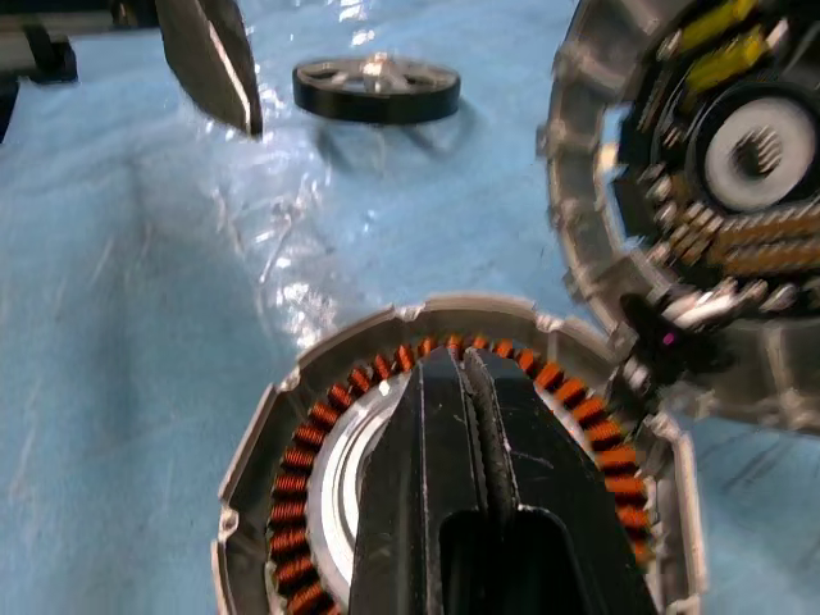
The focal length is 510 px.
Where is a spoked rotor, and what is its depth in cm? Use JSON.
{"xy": [376, 91], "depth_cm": 22.7}
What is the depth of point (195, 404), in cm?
16.3
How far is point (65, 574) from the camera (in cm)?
13.2
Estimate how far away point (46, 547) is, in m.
0.138
